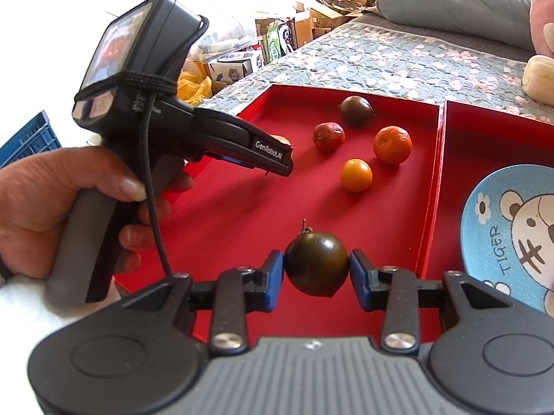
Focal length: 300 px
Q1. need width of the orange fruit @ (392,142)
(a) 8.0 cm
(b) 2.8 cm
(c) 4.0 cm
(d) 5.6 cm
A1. c

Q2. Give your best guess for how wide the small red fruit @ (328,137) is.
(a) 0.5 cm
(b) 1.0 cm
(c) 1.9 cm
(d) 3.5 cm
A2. d

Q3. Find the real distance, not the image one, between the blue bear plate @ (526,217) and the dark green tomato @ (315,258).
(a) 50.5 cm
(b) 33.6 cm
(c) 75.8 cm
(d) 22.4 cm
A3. d

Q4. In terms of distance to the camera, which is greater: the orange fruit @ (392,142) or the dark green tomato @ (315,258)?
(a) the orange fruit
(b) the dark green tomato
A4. a

